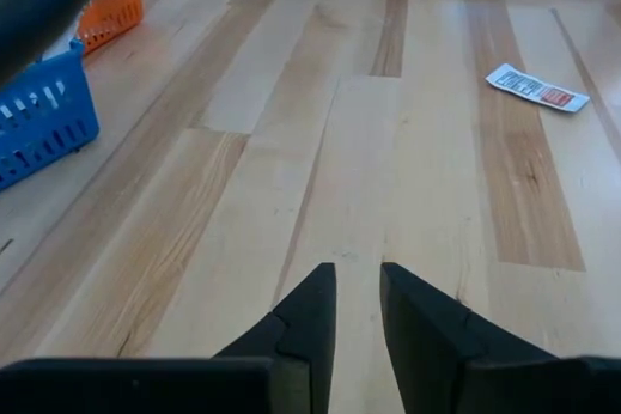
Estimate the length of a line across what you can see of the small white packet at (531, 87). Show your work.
Physical size ≈ 6.5 cm
Edge pixels: (492, 72), (580, 107)
Apparent size = √((580 - 492)² + (107 - 72)²) = 95 px
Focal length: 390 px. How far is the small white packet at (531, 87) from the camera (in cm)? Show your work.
Distance from the camera = focal length × physical size / apparent size = 390 × 6.5 / 95 = 26.7 cm
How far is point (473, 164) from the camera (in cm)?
22.5
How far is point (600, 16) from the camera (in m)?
0.35
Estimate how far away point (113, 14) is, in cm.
33.0
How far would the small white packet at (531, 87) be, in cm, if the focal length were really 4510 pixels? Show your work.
Distance from the camera = focal length × physical size / apparent size = 4510 × 6.5 / 95 = 308.6 cm
